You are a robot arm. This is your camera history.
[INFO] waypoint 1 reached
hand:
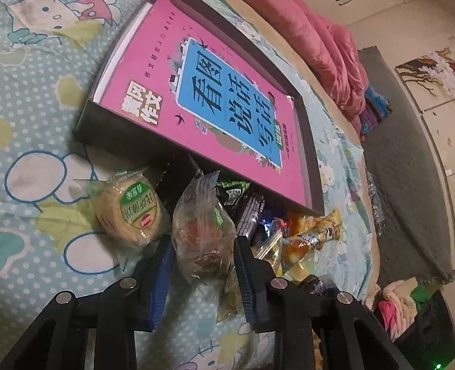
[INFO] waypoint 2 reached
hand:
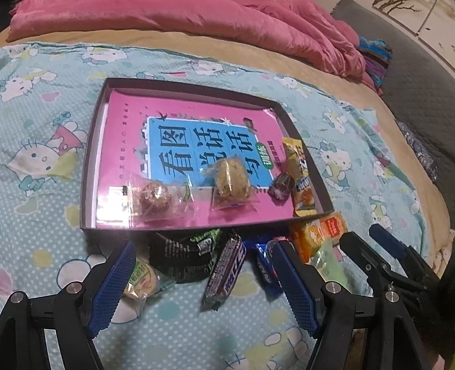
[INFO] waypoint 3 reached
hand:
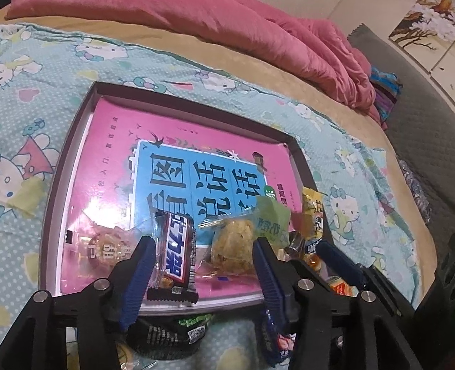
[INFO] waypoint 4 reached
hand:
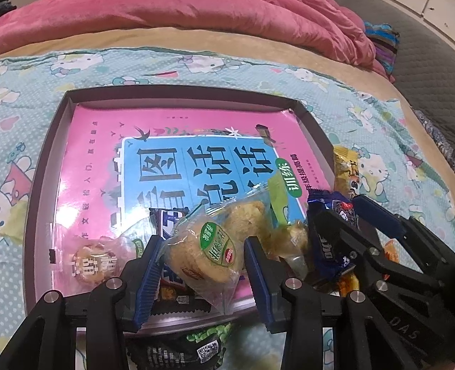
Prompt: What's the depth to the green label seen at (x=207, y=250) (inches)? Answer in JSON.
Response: {"answer_in": 3.9}

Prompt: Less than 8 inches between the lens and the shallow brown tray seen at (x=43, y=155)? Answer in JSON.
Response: {"answer": true}

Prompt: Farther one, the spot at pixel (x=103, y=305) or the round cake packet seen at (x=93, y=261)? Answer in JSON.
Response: {"answer": "round cake packet seen at (x=93, y=261)"}

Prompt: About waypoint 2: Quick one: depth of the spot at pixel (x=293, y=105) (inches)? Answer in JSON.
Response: {"answer_in": 17.7}

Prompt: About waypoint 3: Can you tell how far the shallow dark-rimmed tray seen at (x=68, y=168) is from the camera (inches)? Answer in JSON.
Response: {"answer_in": 6.1}

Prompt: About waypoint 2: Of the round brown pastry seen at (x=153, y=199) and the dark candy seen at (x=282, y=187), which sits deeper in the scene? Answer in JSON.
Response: {"answer": "dark candy"}

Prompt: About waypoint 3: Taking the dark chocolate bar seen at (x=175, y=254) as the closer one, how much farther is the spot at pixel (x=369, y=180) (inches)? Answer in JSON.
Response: {"answer_in": 13.4}

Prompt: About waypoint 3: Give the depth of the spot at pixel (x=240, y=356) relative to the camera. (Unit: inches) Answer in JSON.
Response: {"answer_in": 6.3}

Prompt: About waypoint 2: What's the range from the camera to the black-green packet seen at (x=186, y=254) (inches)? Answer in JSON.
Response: {"answer_in": 6.9}

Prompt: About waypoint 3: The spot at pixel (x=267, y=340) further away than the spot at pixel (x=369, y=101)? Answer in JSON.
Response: {"answer": false}

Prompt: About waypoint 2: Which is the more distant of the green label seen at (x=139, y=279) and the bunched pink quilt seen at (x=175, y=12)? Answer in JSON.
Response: {"answer": "bunched pink quilt"}

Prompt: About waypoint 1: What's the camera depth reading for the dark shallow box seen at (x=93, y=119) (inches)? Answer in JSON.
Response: {"answer_in": 3.7}

